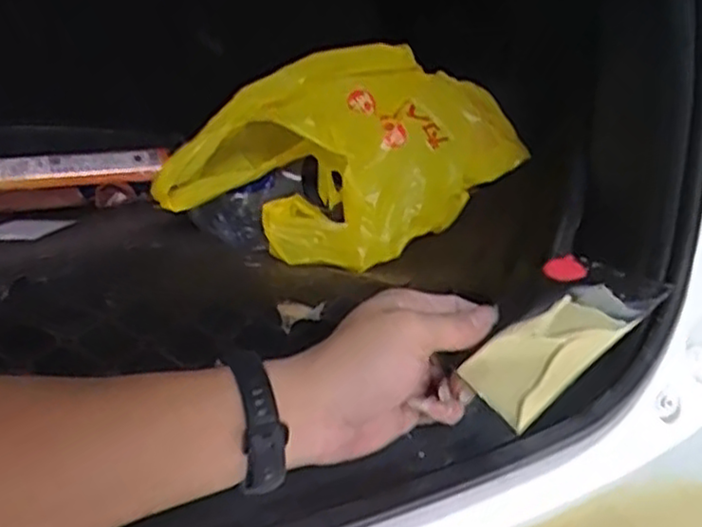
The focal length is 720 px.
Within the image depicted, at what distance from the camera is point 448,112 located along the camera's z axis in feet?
2.435

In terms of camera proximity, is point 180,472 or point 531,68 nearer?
point 180,472

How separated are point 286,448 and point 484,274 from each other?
0.380 meters

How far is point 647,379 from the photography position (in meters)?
0.486

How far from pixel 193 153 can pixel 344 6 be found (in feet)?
3.112

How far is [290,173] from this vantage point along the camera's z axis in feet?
2.359

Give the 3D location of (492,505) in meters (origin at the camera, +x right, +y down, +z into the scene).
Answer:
(0.081, 0.138, 0.408)

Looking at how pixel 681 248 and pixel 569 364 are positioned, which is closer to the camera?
pixel 569 364

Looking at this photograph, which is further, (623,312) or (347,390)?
(623,312)

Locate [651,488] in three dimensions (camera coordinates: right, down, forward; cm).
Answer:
(18.5, 13.9, 44.2)

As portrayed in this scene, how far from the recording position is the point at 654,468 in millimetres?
472

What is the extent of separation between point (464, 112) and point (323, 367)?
46.9 cm

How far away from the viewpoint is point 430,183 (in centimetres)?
68.5

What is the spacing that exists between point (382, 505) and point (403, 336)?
0.311ft

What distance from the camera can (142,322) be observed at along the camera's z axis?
48.3 centimetres

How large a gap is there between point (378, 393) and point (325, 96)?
0.434 m

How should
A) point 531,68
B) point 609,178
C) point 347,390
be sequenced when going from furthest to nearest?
point 531,68
point 609,178
point 347,390

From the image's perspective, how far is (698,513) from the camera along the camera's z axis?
424 mm

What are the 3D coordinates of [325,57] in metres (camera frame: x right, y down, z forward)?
(-0.026, -0.209, 0.728)

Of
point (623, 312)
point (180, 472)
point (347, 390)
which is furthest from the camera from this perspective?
point (623, 312)

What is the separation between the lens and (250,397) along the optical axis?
34.3 centimetres

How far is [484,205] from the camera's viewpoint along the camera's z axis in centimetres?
75.4

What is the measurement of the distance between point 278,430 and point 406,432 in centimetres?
10.4
